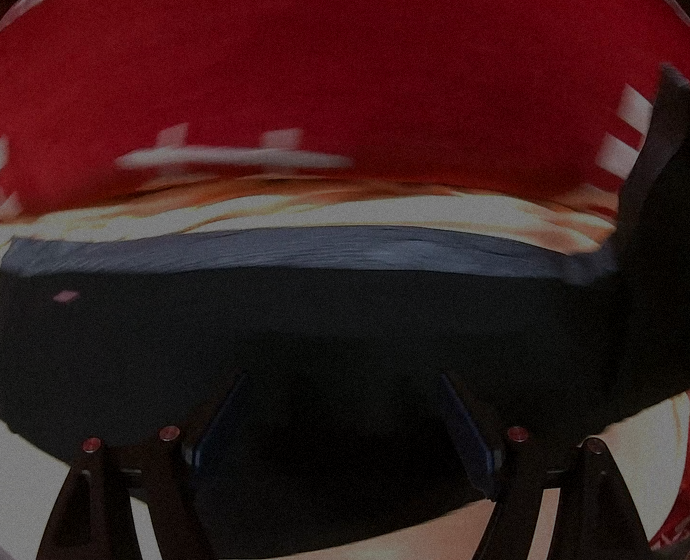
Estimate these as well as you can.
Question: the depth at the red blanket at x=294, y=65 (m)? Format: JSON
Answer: {"estimate_m": 0.100}

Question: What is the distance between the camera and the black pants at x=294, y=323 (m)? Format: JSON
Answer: {"estimate_m": 0.162}

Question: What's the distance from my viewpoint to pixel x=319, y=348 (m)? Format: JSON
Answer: {"estimate_m": 0.156}

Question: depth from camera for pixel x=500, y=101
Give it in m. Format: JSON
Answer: {"estimate_m": 0.113}

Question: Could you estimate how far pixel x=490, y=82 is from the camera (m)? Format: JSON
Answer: {"estimate_m": 0.104}

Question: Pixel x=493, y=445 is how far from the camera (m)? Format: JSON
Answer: {"estimate_m": 0.066}

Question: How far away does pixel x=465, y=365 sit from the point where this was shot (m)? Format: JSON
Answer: {"estimate_m": 0.151}

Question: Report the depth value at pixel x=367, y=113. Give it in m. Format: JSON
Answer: {"estimate_m": 0.124}

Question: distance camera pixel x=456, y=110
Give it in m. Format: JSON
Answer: {"estimate_m": 0.121}

